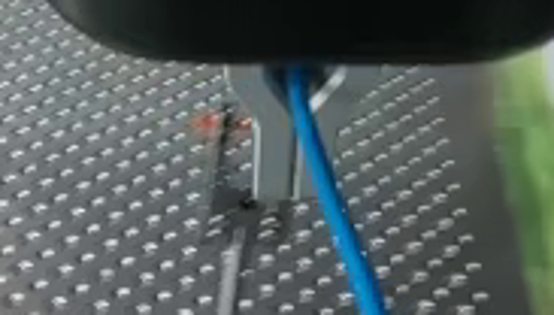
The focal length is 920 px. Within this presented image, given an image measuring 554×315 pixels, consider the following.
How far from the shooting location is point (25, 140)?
517mm

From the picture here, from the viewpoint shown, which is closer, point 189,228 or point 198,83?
point 189,228

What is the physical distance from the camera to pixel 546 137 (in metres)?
0.585

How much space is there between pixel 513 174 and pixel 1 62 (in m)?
0.319

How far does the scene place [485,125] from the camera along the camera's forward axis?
0.585 m

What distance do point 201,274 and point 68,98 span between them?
154mm

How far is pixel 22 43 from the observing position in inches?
22.95

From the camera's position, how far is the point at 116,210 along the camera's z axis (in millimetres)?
485

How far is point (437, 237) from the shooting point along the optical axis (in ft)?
1.655

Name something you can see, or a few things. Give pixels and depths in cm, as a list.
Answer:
- post (225, 298): 36.4 cm

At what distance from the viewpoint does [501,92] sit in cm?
61.4

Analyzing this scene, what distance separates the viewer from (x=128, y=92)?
561mm

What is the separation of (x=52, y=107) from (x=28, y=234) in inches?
4.05

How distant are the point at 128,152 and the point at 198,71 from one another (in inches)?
3.64

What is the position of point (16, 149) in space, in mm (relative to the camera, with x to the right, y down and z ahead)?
(-146, -4, 510)

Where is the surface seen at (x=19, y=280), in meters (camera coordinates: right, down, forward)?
(-0.125, 0.060, 0.443)

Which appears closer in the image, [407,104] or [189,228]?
[189,228]

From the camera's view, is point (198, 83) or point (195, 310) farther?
point (198, 83)
